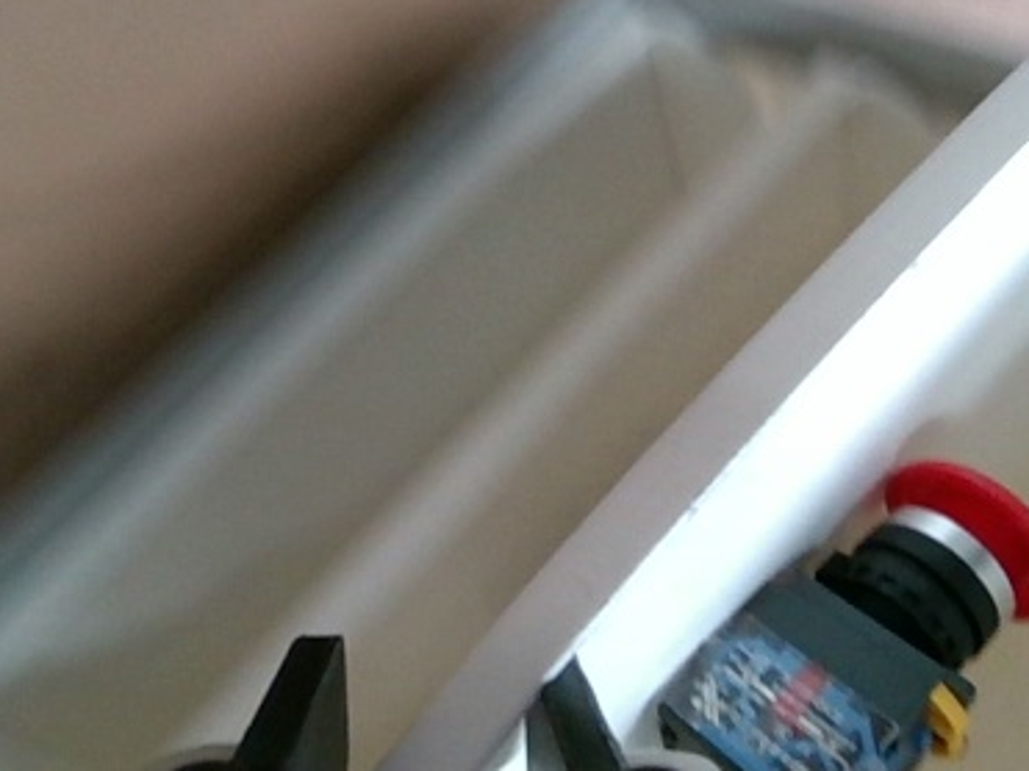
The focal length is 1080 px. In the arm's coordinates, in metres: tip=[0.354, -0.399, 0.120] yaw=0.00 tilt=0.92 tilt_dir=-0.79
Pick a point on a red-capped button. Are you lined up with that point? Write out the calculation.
Red-capped button: at (966, 542)
Where the gripper would land if lowered vertically: (60, 312)
Gap right in the picture ≈ 0.096 m
Gap up in the picture ≈ -0.012 m
Picture right, in the arm's axes = (cos(yaw), sin(yaw)) = (cos(0.00), sin(0.00)) = (1.000, 0.000)
Picture up, in the arm's axes = (-sin(yaw), cos(yaw)) = (0.000, 1.000)
Move = gap right × picture right + gap up × picture up = 0.096 × (1.000, 0.000) + (-0.012) × (0.000, 1.000) = (0.096, -0.012) m
New position = tip + move = (0.354, -0.399) + (0.096, -0.012) = (0.450, -0.411) m
Distance to move = √(0.096² + (-0.012)²) = 0.097 m
Lined up (within 0.02 m)? 0.097 ≥ 0.02, so no
